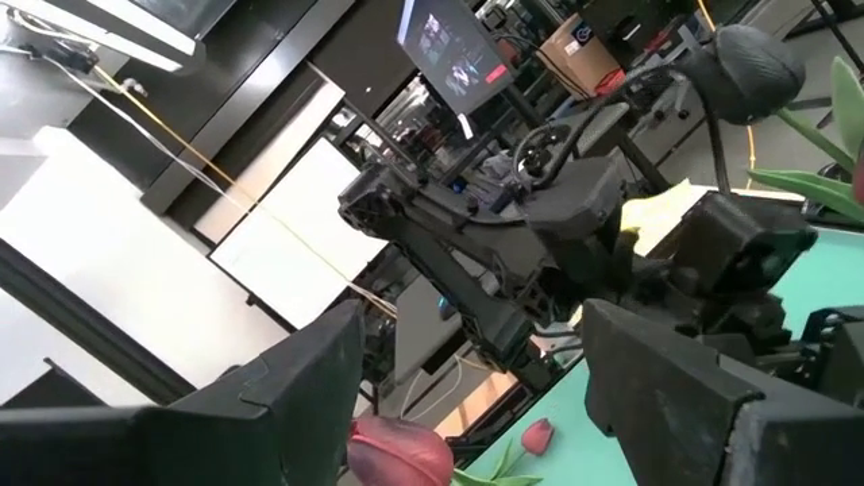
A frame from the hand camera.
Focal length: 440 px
left shift needed to align gripper with the leaf at (x=829, y=191)?
Options: No | Yes
No
wrist view, fingers at the leaf at (x=829, y=191), up or down?
Options: up | down
up
Along the approach direction, how far must the gripper still advance to reach the leaf at (x=829, y=191)?
Options: 1.0 centimetres | 2.1 centimetres | 8.5 centimetres | 4.2 centimetres
8.5 centimetres
